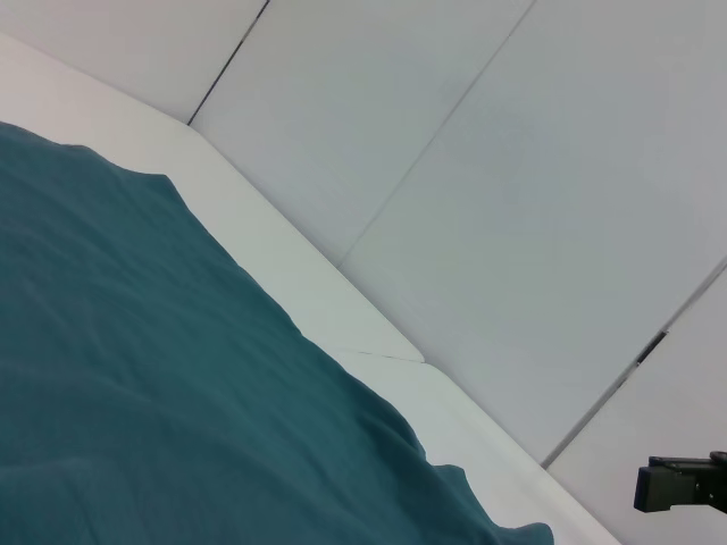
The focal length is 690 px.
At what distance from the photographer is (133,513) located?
0.305 metres

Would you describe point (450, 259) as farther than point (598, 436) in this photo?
Yes

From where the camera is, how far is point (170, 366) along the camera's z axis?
0.439m

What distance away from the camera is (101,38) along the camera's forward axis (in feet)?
3.197

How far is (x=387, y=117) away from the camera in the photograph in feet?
3.304

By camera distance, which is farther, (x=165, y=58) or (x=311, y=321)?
(x=165, y=58)

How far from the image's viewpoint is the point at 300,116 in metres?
1.087

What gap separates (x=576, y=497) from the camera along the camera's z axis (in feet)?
2.588

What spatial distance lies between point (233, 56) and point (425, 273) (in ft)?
1.708

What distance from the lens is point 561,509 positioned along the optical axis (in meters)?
0.726

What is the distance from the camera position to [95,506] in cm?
29.5

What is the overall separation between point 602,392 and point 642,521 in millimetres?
142

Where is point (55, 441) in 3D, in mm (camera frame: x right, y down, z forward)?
(-135, 74, 314)

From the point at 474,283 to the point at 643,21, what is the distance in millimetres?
374

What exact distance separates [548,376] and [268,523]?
1.776 feet

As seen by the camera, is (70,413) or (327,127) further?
(327,127)

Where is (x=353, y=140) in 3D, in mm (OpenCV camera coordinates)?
(-3, -205, 1032)

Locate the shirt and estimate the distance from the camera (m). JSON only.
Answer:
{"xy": [172, 397], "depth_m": 0.408}
